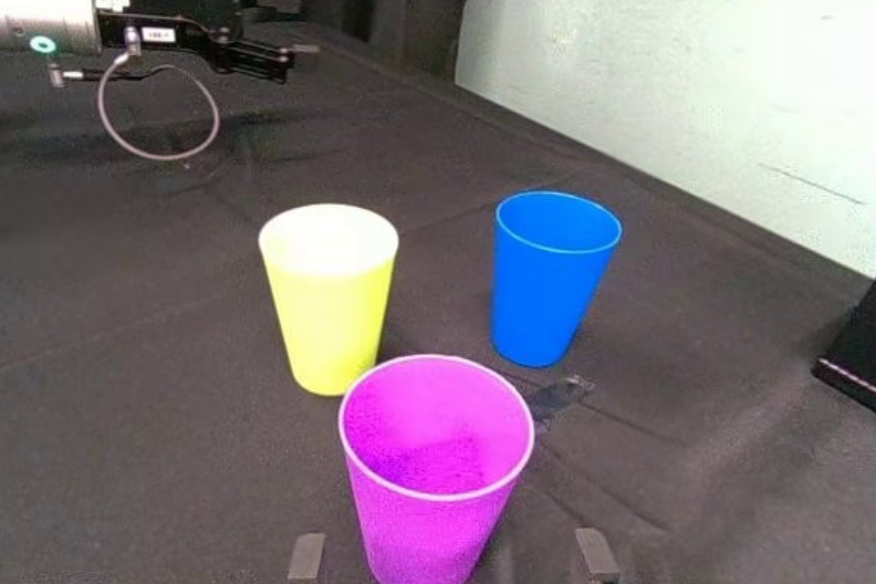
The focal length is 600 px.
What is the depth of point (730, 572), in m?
0.254
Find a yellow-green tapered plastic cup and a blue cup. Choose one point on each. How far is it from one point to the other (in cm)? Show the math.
Yellow-green tapered plastic cup: at (329, 254), depth: about 30.7 cm
Blue cup: at (555, 236), depth: about 34.3 cm
Offset across the image: about 12.5 cm
Depth offset = 34.3 - 30.7 = 3.6 cm
Straight-line distance = sqrt(offset across the image^2 + depth offset^2) = sqrt(12.5^2 + 3.6^2) = 13.0 cm
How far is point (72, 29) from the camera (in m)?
0.396
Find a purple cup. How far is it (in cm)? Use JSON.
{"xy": [438, 433], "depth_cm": 24.2}
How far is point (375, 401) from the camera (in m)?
0.221
